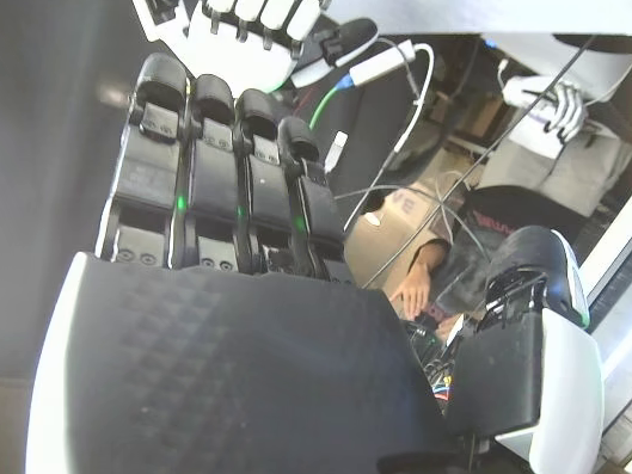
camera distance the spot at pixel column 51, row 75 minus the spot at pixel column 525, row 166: -0.604 m
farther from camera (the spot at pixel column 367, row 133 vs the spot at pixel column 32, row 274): the spot at pixel column 367, row 133
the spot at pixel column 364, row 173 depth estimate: 1.050 m
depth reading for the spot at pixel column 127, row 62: 0.755 m
